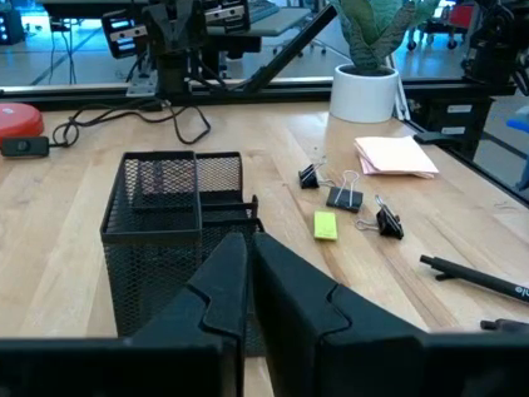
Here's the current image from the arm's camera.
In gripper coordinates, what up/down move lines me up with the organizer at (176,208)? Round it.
7 centimetres down.
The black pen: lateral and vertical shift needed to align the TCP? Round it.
19 centimetres to the right and 12 centimetres down.
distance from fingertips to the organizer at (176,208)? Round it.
19 centimetres.
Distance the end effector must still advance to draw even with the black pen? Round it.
18 centimetres.
